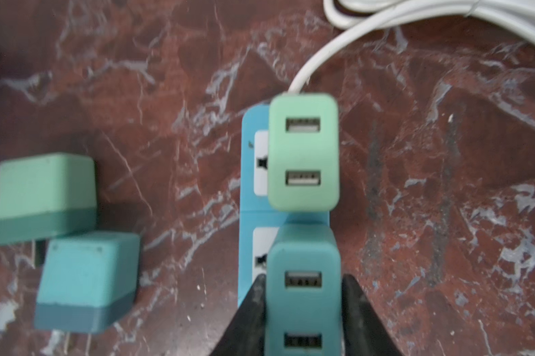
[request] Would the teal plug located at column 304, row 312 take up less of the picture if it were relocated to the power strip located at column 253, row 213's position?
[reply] Yes.
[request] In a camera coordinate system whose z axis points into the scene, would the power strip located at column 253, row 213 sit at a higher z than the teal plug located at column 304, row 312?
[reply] Yes.
